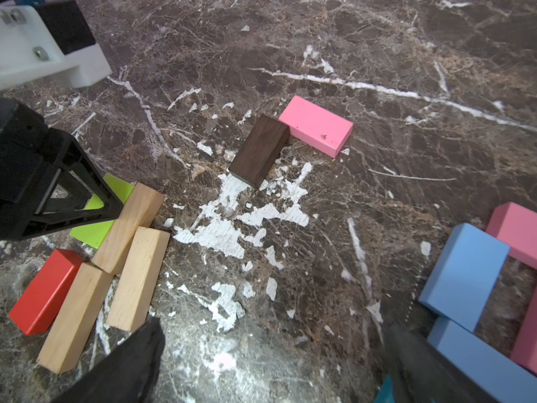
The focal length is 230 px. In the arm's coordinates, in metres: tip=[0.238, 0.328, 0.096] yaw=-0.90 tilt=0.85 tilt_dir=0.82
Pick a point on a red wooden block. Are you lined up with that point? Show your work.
Red wooden block: at (44, 290)
Spot straight below the gripper: (291, 315)
Error right in the picture ≈ -0.211 m
Error up in the picture ≈ 0.016 m
Picture right, in the arm's axes = (cos(yaw), sin(yaw)) = (cos(-0.90), sin(-0.90)) = (0.622, -0.783)
Picture up, in the arm's axes = (-sin(yaw), cos(yaw)) = (0.783, 0.622)
Move = error right × picture right + error up × picture up = -0.211 × (0.622, -0.783) + 0.016 × (0.783, 0.622) = (-0.119, 0.175) m
New position = tip + move = (0.238, 0.328) + (-0.119, 0.175) = (0.119, 0.503) m
Distance to move = √((-0.119)² + 0.175²) = 0.212 m
Lined up (within 0.02 m)? 0.212 ≥ 0.02, so no
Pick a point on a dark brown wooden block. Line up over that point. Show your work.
Dark brown wooden block: at (259, 151)
Spot straight below the gripper: (291, 315)
Error right in the picture ≈ -0.023 m
Error up in the picture ≈ 0.124 m
Picture right, in the arm's axes = (cos(yaw), sin(yaw)) = (cos(-0.90), sin(-0.90)) = (0.622, -0.783)
Picture up, in the arm's axes = (-sin(yaw), cos(yaw)) = (0.783, 0.622)
Move = error right × picture right + error up × picture up = -0.023 × (0.622, -0.783) + 0.124 × (0.783, 0.622) = (0.083, 0.095) m
New position = tip + move = (0.238, 0.328) + (0.083, 0.095) = (0.321, 0.423) m
Distance to move = √(0.083² + 0.095²) = 0.126 m
Lined up before the move (within 0.02 m)? 0.126 ≥ 0.02, so no
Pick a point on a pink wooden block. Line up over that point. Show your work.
Pink wooden block: at (316, 125)
Spot straight below the gripper: (291, 315)
Error right in the picture ≈ 0.028 m
Error up in the picture ≈ 0.144 m
Picture right, in the arm's axes = (cos(yaw), sin(yaw)) = (cos(-0.90), sin(-0.90)) = (0.622, -0.783)
Picture up, in the arm's axes = (-sin(yaw), cos(yaw)) = (0.783, 0.622)
Move = error right × picture right + error up × picture up = 0.028 × (0.622, -0.783) + 0.144 × (0.783, 0.622) = (0.130, 0.068) m
New position = tip + move = (0.238, 0.328) + (0.130, 0.068) = (0.368, 0.396) m
Distance to move = √(0.130² + 0.068²) = 0.147 m
Lined up before the move (within 0.02 m)? 0.147 ≥ 0.02, so no
